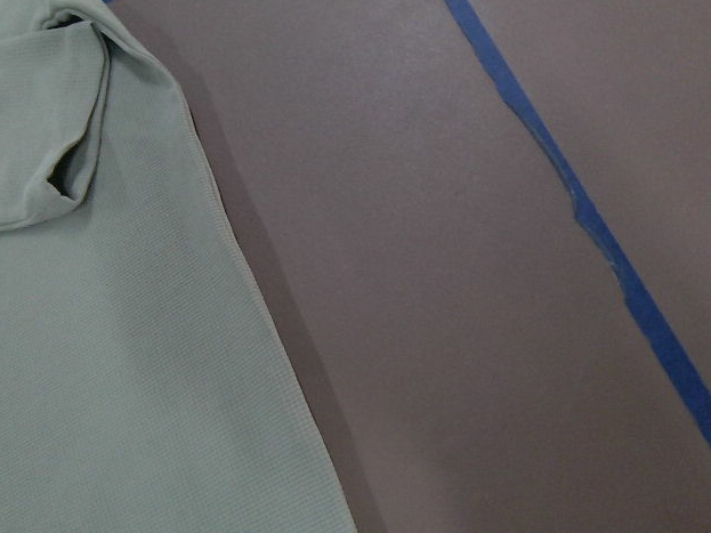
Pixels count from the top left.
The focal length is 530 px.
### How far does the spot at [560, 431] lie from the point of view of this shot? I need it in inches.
8.1 inches

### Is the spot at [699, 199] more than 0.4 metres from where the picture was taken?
No

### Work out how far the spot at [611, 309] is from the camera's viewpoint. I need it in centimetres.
21.2 centimetres

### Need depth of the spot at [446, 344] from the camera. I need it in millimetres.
226 millimetres

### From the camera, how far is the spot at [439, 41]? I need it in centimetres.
26.0 centimetres

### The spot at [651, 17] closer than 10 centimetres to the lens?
No

